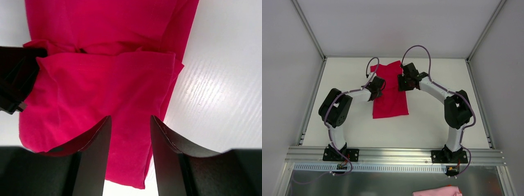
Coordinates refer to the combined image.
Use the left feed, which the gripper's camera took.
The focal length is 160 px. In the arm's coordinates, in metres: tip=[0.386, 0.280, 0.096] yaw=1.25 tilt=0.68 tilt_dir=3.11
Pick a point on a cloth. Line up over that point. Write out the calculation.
Cloth: pixel (101, 82)
Where the gripper would land: (141, 100)
Gap right in the picture ≈ -0.058 m
Gap up in the picture ≈ 0.023 m
Picture right, in the arm's axes = (cos(yaw), sin(yaw)) = (cos(1.25), sin(1.25)) = (0.315, 0.949)
Picture up, in the arm's axes = (-sin(yaw), cos(yaw)) = (-0.949, 0.315)
Move = gap right × picture right + gap up × picture up = -0.058 × (0.315, 0.949) + 0.023 × (-0.949, 0.315) = (-0.040, -0.048) m
Goal = tip + move = (0.386, 0.280) + (-0.040, -0.048) = (0.346, 0.232) m
Distance to move = √((-0.040)² + (-0.048)²) = 0.062 m
Lined up to begin with (within 0.02 m)? 0.062 ≥ 0.02, so no
